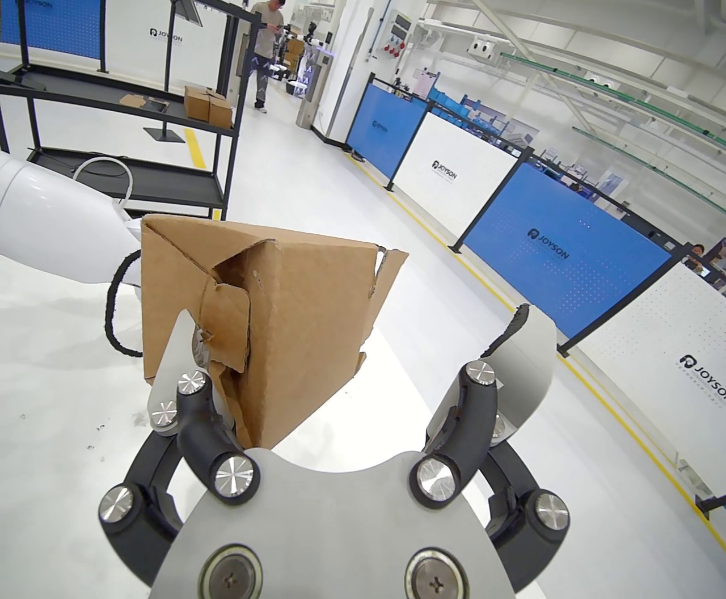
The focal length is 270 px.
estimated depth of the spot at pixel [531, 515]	61 mm
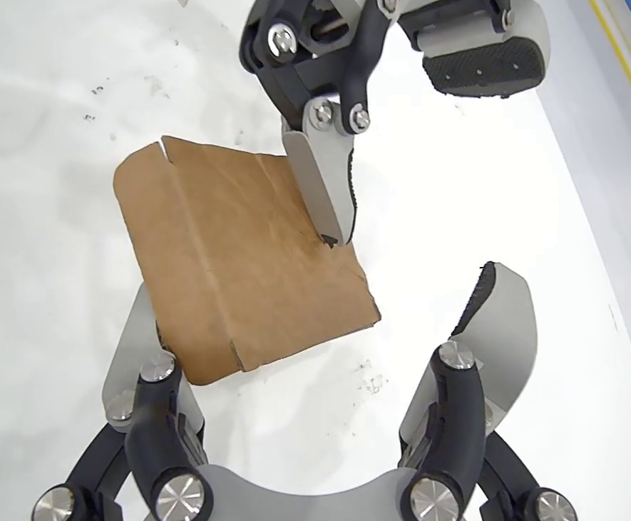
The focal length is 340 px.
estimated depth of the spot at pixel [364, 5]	103 mm
